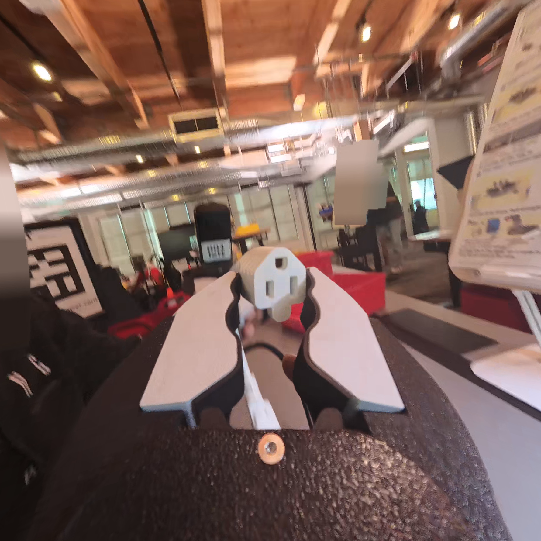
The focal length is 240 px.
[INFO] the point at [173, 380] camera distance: 6.8 centimetres.
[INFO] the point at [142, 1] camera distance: 227.6 centimetres.
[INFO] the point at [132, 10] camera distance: 240.1 centimetres.
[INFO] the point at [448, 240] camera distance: 184.2 centimetres.
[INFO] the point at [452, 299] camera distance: 233.8 centimetres.
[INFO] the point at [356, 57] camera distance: 327.1 centimetres.
